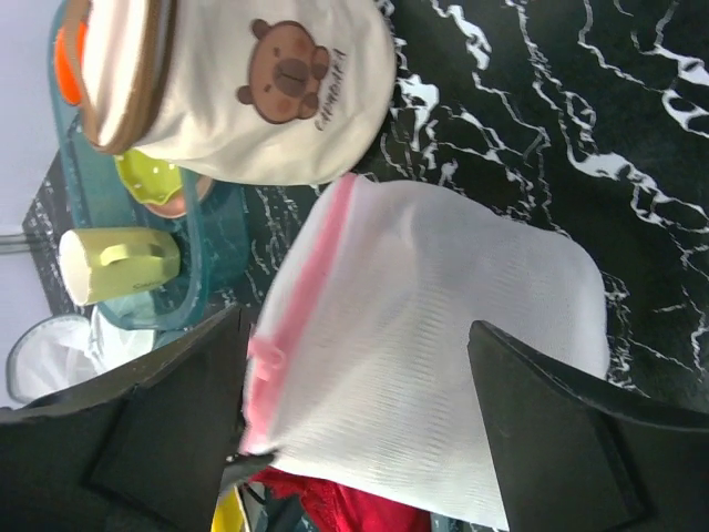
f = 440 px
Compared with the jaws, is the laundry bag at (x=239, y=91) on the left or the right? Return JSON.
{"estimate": "left"}

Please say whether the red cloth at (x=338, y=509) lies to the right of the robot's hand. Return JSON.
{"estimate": false}

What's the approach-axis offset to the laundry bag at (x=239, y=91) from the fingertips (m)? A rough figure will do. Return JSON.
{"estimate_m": 0.18}

